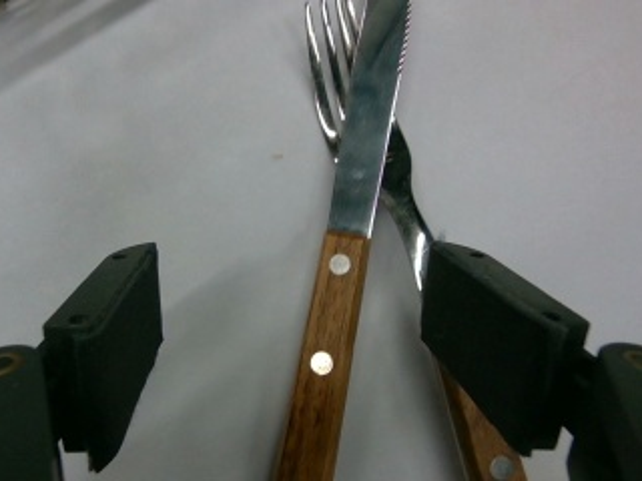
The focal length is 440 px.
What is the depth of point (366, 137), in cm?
13.4
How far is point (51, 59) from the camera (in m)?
0.143
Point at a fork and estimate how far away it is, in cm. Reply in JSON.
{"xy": [490, 459], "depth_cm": 9.4}
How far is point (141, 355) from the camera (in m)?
0.085
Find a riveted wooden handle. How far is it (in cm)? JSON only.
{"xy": [315, 413], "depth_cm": 11.5}
